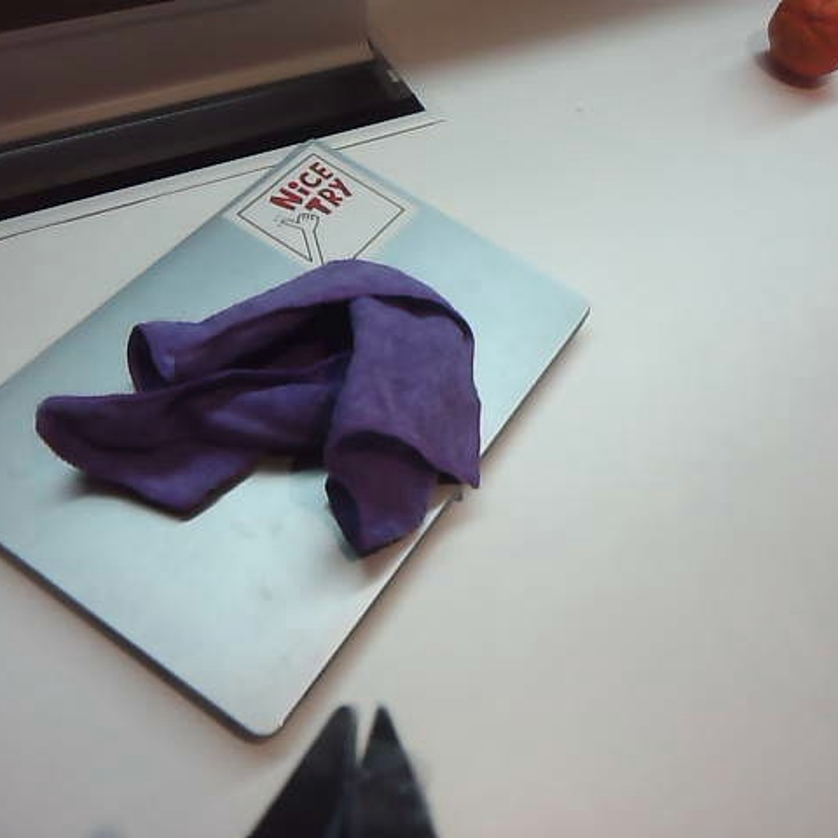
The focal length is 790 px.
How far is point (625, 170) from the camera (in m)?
0.61
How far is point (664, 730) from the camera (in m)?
0.40
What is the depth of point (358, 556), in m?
0.40
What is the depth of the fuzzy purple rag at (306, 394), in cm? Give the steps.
True span ≈ 18.5 cm
Edges: (127, 354), (476, 433)
Apparent span = √((476 - 127)² + (433 - 354)²) = 358 px
Depth = focal length · true span / apparent span = 790 · 18.5 / 358 = 40.8 cm
